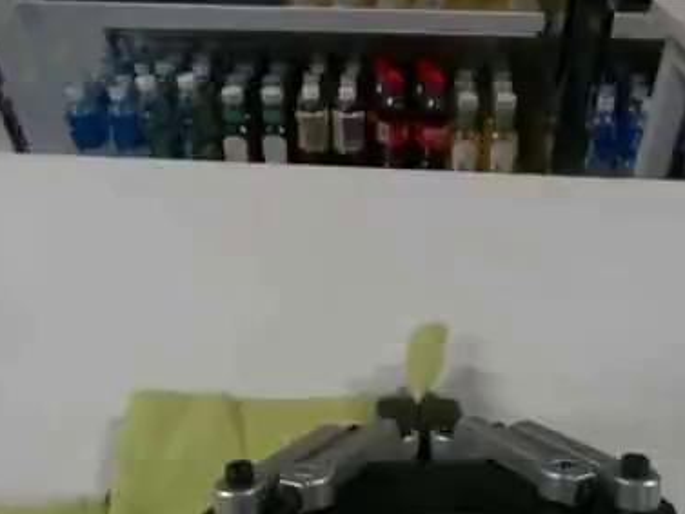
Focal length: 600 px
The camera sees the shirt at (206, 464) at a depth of 21.0 cm.
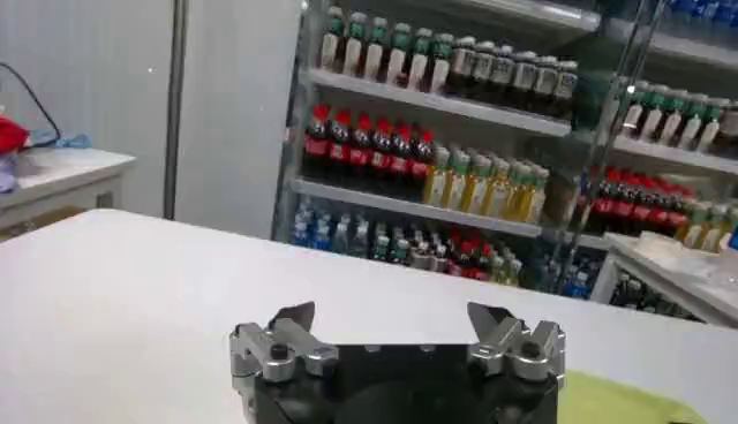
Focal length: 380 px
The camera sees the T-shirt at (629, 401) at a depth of 37.3 cm.
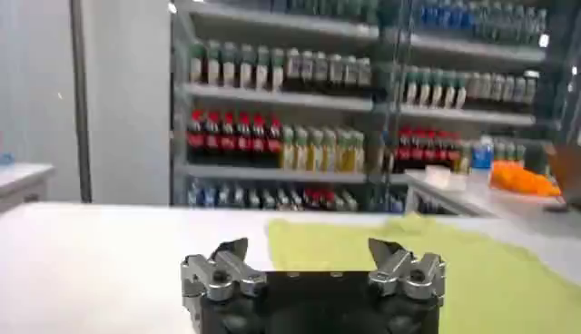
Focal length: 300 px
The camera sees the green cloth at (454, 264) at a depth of 54.1 cm.
